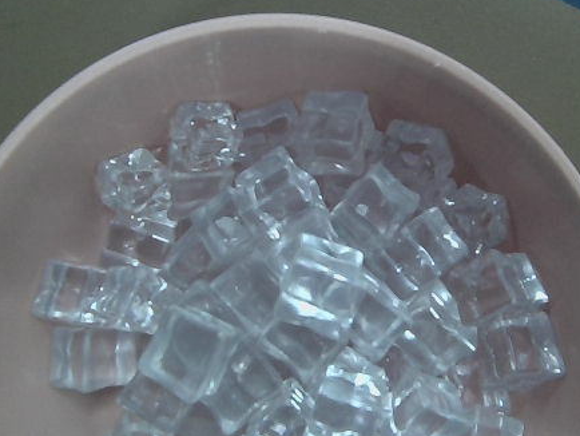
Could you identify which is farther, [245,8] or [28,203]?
[245,8]

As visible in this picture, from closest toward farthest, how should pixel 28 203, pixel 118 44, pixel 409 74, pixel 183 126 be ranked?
pixel 409 74, pixel 28 203, pixel 183 126, pixel 118 44

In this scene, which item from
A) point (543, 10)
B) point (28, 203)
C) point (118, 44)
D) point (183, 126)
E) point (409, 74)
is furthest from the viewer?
point (118, 44)

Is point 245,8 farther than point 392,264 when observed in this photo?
Yes

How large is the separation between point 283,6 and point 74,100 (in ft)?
0.377

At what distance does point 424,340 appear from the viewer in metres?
0.211

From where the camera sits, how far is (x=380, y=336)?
211mm

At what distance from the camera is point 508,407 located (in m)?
0.215

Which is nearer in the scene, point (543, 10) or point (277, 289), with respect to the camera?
point (277, 289)

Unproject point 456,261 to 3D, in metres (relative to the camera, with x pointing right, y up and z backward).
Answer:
(0.057, -0.015, -0.209)

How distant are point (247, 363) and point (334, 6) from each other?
14.8 centimetres

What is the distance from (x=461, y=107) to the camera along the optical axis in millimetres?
179

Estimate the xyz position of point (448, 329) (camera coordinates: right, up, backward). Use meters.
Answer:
(0.055, -0.039, -0.211)

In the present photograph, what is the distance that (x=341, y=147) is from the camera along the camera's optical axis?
0.214m

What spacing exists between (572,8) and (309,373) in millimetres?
180

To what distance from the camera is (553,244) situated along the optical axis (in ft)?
0.622

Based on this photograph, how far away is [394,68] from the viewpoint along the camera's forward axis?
6.96 inches

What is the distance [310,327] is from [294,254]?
25 mm

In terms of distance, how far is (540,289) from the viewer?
0.675ft

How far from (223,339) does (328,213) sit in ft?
0.177

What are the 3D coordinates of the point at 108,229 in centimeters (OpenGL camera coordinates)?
(-6.5, -0.4, -22.9)

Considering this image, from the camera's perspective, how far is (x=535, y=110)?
25.1 centimetres

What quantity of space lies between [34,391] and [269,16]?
0.152m
